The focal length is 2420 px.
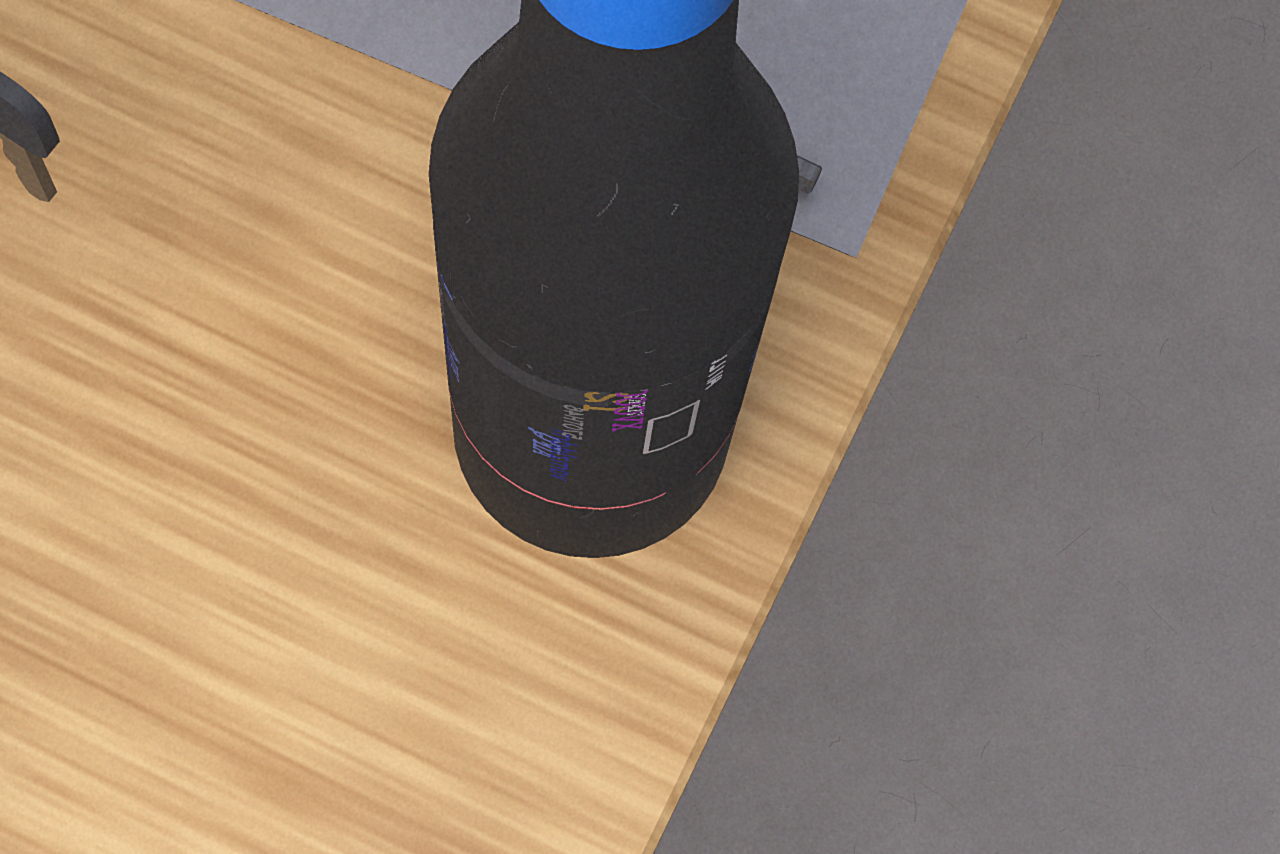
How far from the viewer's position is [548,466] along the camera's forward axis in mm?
452

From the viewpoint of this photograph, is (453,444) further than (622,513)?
Yes

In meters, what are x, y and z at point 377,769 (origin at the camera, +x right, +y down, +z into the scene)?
(-0.054, 0.071, 0.499)

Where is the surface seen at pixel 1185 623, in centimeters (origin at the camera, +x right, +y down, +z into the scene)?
(29.4, 10.6, 130.6)

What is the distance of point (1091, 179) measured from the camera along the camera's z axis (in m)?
1.38

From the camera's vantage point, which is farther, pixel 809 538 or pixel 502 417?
pixel 809 538

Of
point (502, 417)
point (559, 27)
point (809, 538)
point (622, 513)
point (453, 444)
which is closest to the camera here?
point (559, 27)

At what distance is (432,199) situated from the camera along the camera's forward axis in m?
0.39

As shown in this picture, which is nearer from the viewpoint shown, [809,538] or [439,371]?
[439,371]

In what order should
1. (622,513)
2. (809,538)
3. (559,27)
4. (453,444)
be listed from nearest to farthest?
(559,27) → (622,513) → (453,444) → (809,538)

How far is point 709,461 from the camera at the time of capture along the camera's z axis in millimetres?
480

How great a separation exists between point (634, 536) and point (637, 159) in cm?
16.7

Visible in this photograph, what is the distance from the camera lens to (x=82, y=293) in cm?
52.6

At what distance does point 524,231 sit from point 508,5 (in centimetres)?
19.6

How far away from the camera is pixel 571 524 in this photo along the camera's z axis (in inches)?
19.24

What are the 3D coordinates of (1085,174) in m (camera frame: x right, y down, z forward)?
(0.254, -0.144, 1.381)

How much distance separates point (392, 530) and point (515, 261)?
0.15m

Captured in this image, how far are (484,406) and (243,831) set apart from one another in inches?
4.48

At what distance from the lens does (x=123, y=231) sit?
1.742 ft

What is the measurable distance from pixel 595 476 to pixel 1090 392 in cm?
92.6

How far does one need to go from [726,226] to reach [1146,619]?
0.98 m

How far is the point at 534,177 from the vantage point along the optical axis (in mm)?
357

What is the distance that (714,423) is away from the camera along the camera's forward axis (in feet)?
1.48
